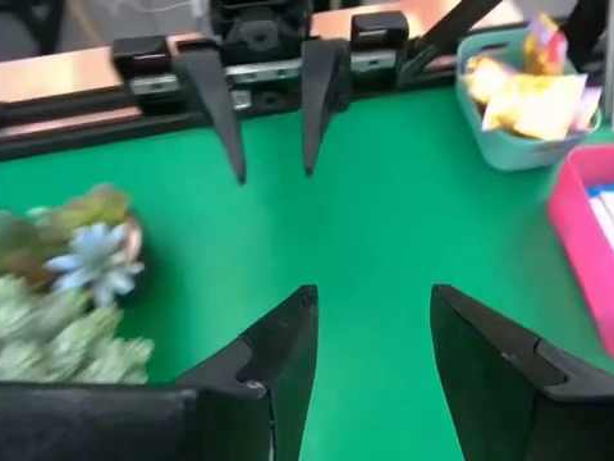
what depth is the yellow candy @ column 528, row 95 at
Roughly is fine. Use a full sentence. The camera sees the yellow candy @ column 528, row 95 at a depth of 395 millimetres.
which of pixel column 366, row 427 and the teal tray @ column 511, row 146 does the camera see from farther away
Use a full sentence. Of pixel column 366, row 427 and the teal tray @ column 511, row 146, the more remote from the camera is the teal tray @ column 511, row 146.
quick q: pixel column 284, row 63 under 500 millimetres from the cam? Yes
